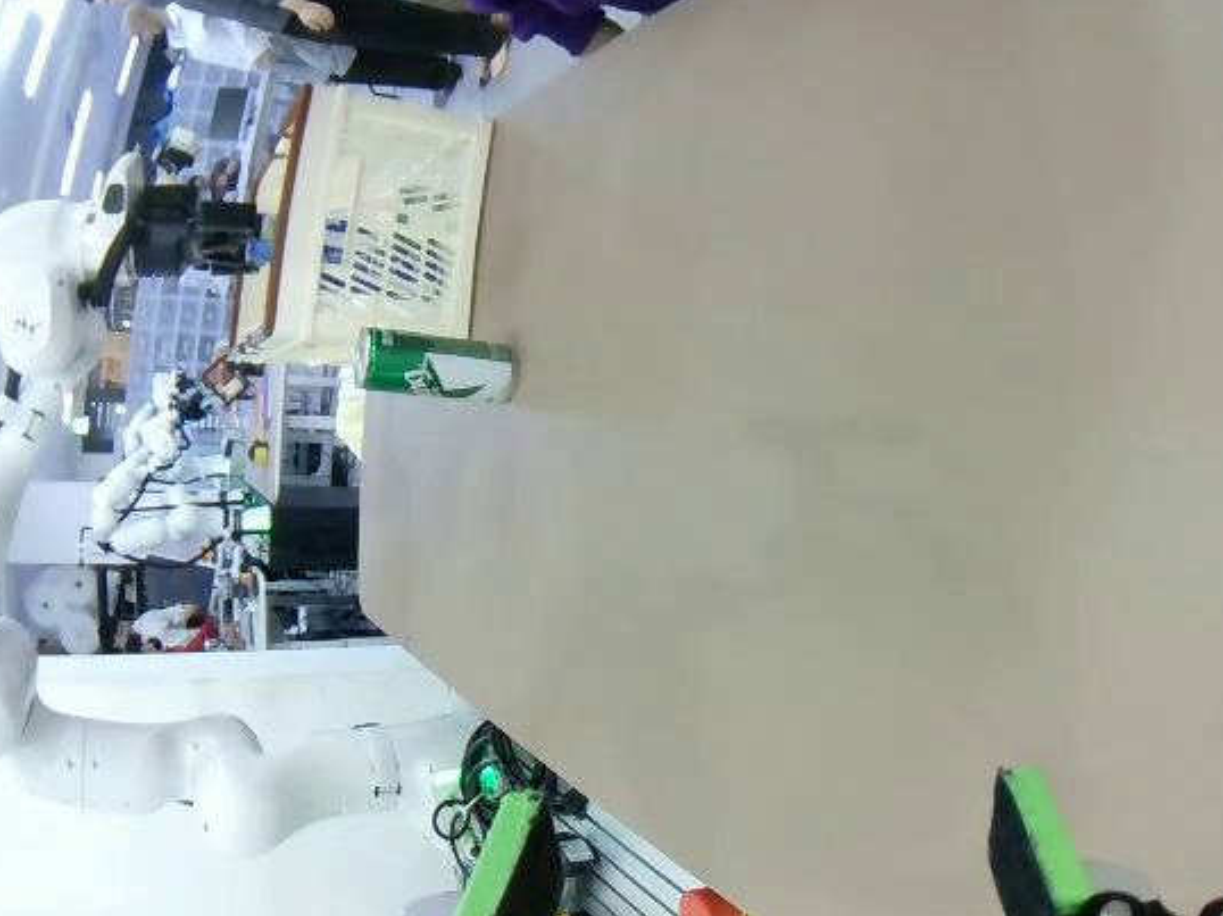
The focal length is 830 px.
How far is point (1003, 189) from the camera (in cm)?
29.1
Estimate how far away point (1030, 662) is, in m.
0.29
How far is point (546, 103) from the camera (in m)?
0.64
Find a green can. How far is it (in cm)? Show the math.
Position in the image: (435, 364)
Endpoints: (431, 397), (439, 338)
Apparent size = sqrt((439 - 431)^2 + (397 - 338)^2) = 60 px
Real size ≈ 4.6 cm
Distance from the camera = focal length * real size / apparent size = 830 * 4.6 / 60 = 63.6 cm
